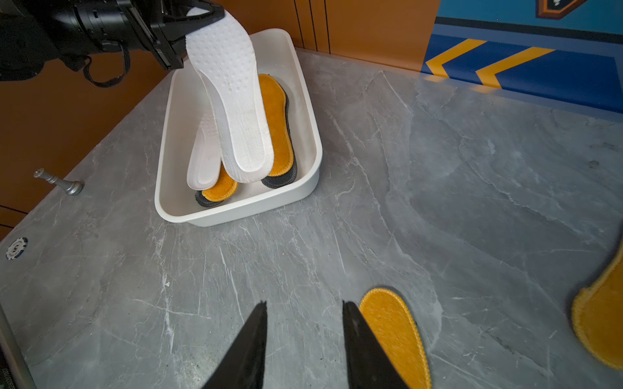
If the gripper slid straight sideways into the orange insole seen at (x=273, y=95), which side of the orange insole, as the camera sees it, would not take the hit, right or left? left
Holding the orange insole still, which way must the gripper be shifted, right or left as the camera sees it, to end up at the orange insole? left
